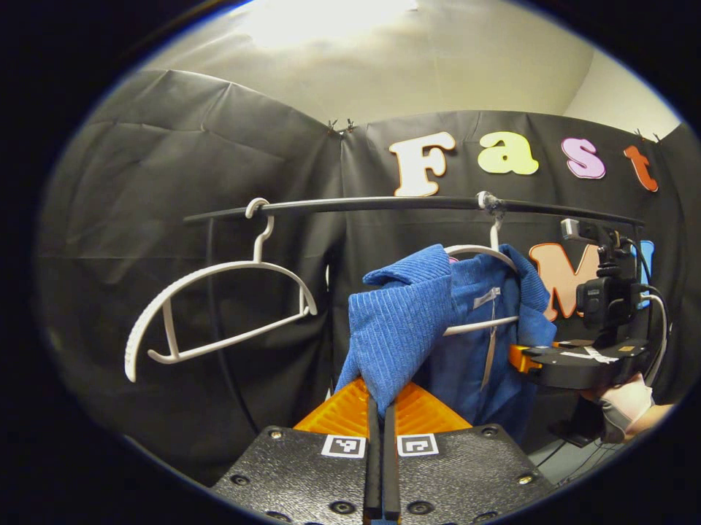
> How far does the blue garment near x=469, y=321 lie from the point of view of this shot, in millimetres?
Its depth is about 228 mm.
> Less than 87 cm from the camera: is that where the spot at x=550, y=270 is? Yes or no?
yes
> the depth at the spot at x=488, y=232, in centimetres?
Around 64.6 cm.
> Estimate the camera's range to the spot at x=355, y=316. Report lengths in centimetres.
It's roughly 12.8 cm from the lens.
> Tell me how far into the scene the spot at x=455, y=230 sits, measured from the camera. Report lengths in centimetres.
The spot at x=455, y=230 sits about 70.9 cm away.
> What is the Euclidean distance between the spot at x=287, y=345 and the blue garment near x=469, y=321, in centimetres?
My estimate is 62.5 cm.
